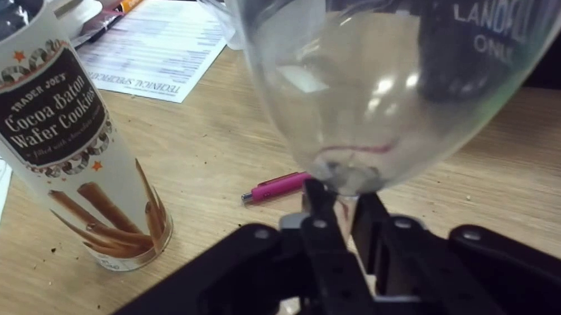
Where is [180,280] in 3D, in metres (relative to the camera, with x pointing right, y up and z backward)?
(-0.024, -0.030, -0.098)

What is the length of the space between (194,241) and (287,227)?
23.0cm

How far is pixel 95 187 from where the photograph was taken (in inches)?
10.48

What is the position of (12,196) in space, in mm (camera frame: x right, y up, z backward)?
(-274, -40, -409)

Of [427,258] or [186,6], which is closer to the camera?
[427,258]

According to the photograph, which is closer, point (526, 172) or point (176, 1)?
point (526, 172)

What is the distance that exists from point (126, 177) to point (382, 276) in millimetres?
211

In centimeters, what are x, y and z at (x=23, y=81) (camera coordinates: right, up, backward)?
(-13.3, 3.9, -20.8)

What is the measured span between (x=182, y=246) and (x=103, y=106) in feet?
0.455

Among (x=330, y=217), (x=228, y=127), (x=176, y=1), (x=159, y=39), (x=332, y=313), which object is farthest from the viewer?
(x=176, y=1)

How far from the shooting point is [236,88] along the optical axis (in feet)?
1.589

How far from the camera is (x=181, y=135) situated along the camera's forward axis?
1.445 feet

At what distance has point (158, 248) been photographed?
13.30 inches

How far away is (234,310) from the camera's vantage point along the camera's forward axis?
4.37 inches

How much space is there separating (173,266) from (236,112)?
0.623 ft

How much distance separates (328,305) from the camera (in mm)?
84

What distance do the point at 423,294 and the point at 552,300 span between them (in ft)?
0.111

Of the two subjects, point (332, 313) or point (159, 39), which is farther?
point (159, 39)

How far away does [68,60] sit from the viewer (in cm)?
23.1

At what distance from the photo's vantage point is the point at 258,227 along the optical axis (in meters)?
0.122

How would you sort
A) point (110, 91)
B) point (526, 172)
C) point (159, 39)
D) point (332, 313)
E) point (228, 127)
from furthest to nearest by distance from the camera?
point (159, 39) > point (110, 91) > point (228, 127) > point (526, 172) > point (332, 313)

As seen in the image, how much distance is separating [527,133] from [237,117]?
0.281 m

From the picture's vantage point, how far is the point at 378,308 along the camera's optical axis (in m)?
0.092
